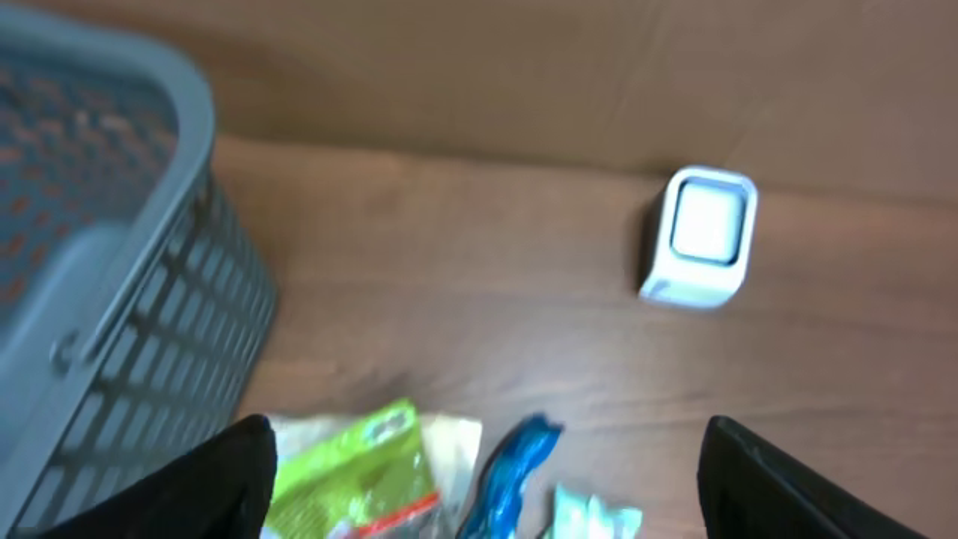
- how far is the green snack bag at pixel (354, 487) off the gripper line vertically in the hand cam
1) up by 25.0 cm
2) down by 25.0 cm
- 2
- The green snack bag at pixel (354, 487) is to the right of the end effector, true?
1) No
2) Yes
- 1
